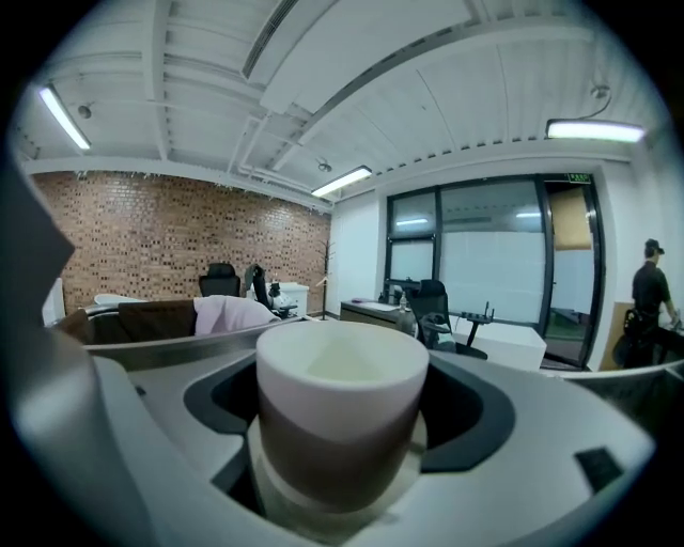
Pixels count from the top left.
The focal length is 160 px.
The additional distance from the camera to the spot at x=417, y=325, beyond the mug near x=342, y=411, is 4.4 feet.
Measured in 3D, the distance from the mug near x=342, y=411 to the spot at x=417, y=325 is 5.2 feet.
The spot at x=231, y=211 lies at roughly 8.3 feet from the camera.
